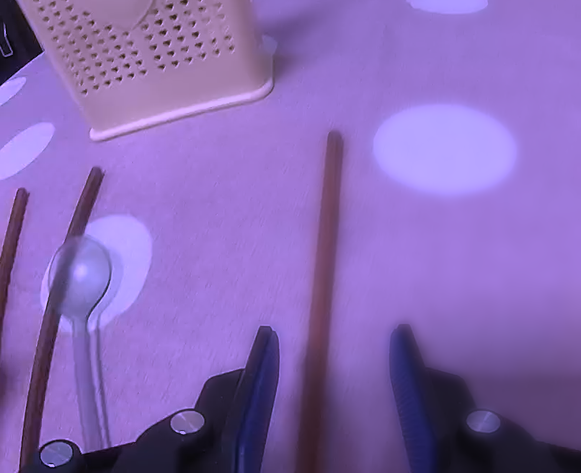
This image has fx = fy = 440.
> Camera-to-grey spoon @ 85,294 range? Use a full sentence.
The grey spoon @ 85,294 lies at roughly 18.7 cm from the camera.
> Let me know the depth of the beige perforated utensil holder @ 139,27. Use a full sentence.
The beige perforated utensil holder @ 139,27 is at a depth of 22.6 cm.
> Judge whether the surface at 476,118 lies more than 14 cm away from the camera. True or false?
True
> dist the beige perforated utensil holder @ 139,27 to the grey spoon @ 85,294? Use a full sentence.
A straight line from the beige perforated utensil holder @ 139,27 to the grey spoon @ 85,294 would be 15.1 cm long.
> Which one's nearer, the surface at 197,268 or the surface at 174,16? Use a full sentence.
Comparing the surface at 197,268 and the surface at 174,16, the smaller distance from the camera belongs to the surface at 197,268.
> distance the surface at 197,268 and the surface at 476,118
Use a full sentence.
The Euclidean distance from the surface at 197,268 to the surface at 476,118 measures 15.9 cm.
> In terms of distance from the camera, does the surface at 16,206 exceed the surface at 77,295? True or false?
True
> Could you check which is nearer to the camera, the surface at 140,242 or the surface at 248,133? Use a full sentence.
Out of the surface at 140,242 and the surface at 248,133, closest to the camera is the surface at 140,242.
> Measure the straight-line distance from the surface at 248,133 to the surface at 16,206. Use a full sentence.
As the crow flies, the surface at 248,133 to the surface at 16,206 is 16.8 cm.
